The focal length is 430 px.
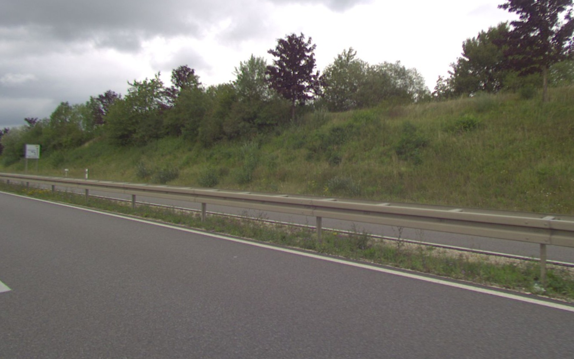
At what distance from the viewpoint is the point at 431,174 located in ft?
70.7

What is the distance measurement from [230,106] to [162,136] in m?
15.0

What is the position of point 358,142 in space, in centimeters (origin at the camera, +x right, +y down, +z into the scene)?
(482, -240, 2861)

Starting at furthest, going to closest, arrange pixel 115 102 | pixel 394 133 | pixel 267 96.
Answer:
pixel 115 102, pixel 267 96, pixel 394 133

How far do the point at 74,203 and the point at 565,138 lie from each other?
21088 mm

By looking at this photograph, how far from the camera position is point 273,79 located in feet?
126

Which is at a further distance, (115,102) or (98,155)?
(115,102)

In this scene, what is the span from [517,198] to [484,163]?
3227mm

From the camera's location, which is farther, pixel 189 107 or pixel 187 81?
pixel 187 81

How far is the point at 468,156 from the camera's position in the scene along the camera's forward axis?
70.3 ft

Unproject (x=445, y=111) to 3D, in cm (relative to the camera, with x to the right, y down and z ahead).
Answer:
(1070, -448, 2809)

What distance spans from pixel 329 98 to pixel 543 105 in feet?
73.1

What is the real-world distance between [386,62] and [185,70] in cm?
2579

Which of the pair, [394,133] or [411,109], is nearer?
[394,133]

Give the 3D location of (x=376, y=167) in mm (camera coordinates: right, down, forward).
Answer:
(5192, -643, 24550)

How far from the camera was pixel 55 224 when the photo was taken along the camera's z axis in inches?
411

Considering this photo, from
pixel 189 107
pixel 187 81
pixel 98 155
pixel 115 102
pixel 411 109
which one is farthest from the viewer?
pixel 115 102

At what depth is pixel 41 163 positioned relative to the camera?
252 ft

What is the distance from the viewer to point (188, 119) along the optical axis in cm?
4613

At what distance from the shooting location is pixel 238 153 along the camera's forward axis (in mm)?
35554

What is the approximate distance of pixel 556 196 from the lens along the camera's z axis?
1639 cm

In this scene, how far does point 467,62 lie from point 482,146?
16781 mm

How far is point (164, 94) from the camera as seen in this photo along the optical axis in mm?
51995
